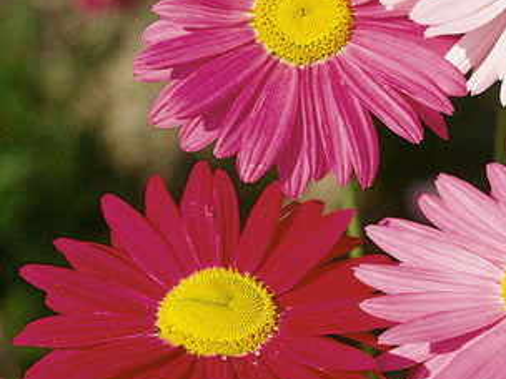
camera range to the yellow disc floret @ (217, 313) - 30.0 centimeters.
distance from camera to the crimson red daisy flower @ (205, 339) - 30.1 centimeters.
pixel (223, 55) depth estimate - 31.0 centimeters.
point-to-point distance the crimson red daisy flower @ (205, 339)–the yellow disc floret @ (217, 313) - 0.5 centimeters.
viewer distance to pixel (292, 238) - 31.1 centimeters.
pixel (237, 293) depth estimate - 30.5 centimeters.
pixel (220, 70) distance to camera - 30.6 centimeters.
